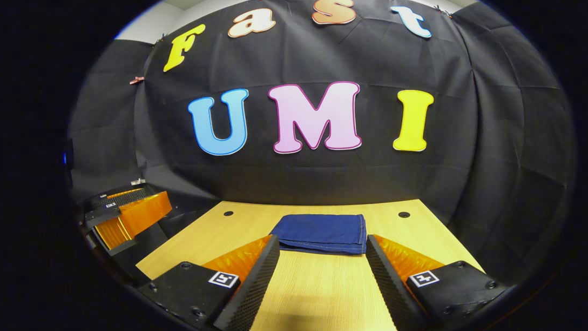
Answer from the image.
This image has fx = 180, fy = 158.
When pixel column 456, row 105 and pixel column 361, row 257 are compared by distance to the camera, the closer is pixel column 361, row 257.
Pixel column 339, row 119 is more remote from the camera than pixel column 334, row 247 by 162 mm.
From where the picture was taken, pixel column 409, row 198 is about 723 mm away.
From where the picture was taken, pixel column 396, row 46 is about 474 mm away.
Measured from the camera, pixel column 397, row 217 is 617 mm away.
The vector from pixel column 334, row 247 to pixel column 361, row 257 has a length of 95 mm.
